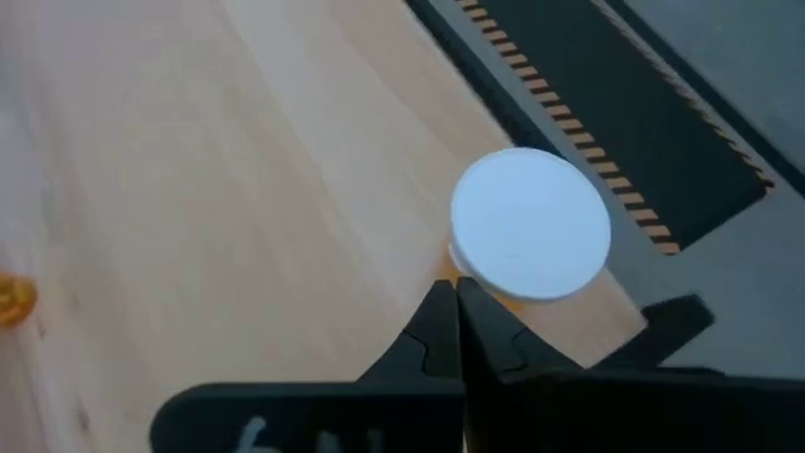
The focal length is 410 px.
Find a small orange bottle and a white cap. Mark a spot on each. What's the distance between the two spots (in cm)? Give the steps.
Small orange bottle: at (18, 288), depth ≈ 29.7 cm
White cap: at (530, 215), depth ≈ 11.6 cm
Difference in the image plane ≈ 32.3 cm
Depth difference = 29.7 − 11.6 = 18.1 cm
Total distance = √(difference in the image plane² + depth difference²) = √(32.3² + 18.1²) = 37.0 cm
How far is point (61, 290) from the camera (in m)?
0.305
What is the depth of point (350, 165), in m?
0.189
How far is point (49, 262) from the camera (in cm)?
31.2
